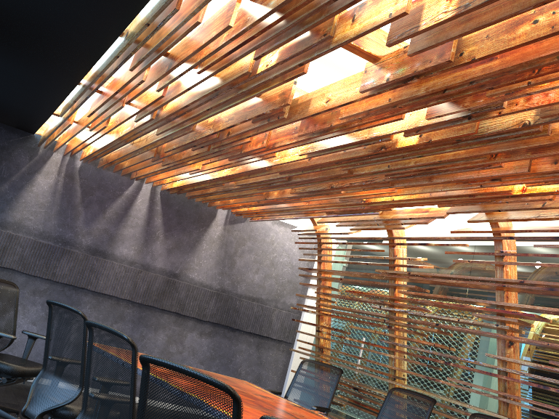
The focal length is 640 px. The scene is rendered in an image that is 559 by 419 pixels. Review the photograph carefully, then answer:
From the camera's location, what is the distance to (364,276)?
7737 millimetres

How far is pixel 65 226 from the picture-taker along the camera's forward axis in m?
8.94

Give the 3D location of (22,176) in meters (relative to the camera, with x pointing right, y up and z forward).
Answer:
(-3.46, 0.46, 8.70)

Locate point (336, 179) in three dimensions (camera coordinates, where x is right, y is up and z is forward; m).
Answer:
(0.55, 0.29, 6.14)

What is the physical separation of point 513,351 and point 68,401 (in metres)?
3.80

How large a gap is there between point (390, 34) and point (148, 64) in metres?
1.92

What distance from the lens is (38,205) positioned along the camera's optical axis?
8.79 meters

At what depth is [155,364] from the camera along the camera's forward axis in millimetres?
2662

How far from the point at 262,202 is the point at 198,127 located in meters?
2.47

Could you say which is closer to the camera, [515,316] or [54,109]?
[515,316]

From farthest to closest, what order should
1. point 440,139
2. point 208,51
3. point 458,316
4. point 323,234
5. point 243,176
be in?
point 323,234 > point 458,316 > point 243,176 > point 440,139 > point 208,51

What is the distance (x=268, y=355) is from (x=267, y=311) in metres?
0.68

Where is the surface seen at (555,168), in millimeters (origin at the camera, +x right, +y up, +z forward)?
(1873, 274, 4267)

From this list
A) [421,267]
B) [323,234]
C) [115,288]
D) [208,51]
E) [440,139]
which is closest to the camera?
[208,51]

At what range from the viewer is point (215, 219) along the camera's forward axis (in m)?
9.93

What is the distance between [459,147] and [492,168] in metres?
0.37

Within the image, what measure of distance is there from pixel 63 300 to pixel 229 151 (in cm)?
408

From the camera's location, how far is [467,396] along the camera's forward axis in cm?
736

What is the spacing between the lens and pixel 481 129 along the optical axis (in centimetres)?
399

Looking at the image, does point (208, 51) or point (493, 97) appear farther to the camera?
point (208, 51)

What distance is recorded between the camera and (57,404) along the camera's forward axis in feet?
15.5

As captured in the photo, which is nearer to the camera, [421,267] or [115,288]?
[421,267]

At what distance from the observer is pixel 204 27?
3865mm
